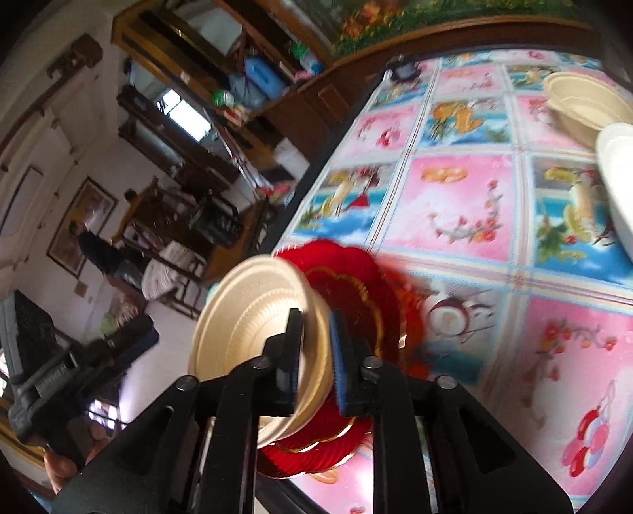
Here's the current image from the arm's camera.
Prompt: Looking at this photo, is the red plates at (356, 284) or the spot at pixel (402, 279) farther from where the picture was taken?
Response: the spot at pixel (402, 279)

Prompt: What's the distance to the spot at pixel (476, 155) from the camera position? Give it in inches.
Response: 7.9 in

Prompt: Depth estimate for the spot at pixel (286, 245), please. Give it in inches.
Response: 12.9 in

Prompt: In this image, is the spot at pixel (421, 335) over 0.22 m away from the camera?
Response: nope

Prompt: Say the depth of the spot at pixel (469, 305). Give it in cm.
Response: 14.6 cm

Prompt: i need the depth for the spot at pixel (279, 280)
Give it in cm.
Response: 17.4 cm

